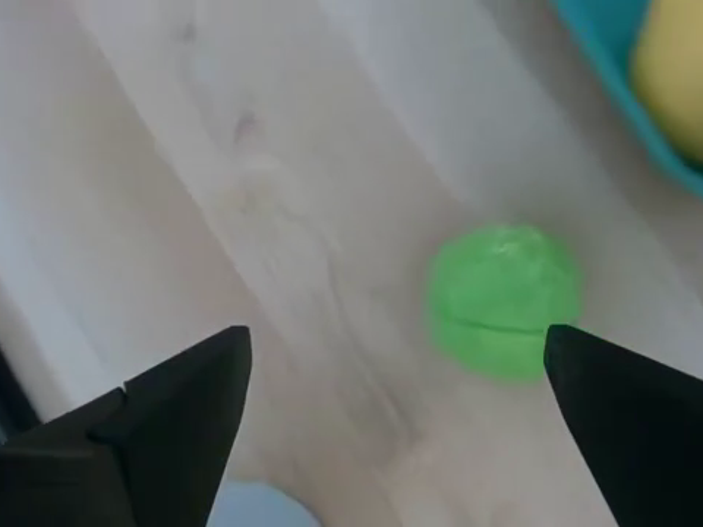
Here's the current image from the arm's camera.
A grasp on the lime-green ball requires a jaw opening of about 4.4 centimeters.
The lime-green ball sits 13.6 centimeters from the camera.
